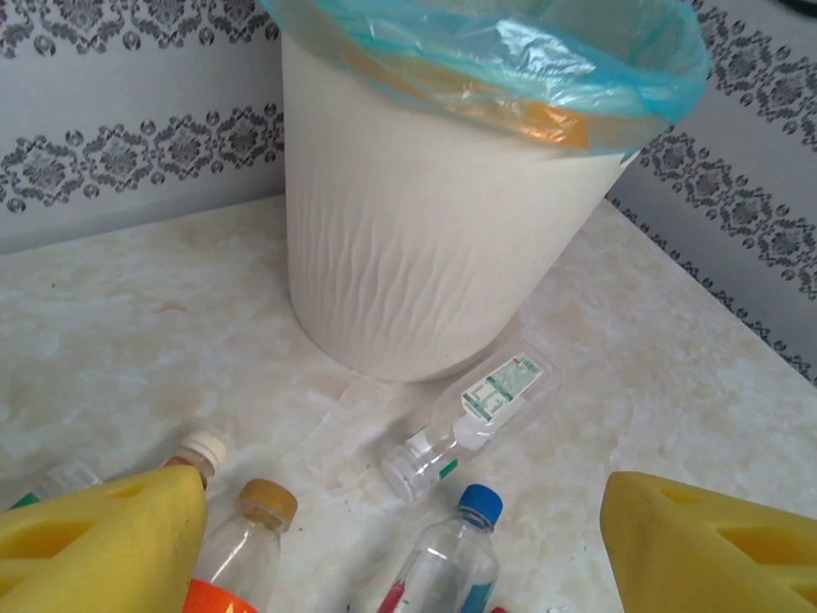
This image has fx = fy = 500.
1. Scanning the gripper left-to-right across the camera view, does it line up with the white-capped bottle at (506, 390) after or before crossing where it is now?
After.
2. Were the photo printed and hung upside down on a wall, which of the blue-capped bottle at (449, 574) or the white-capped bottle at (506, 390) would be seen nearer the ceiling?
The blue-capped bottle.
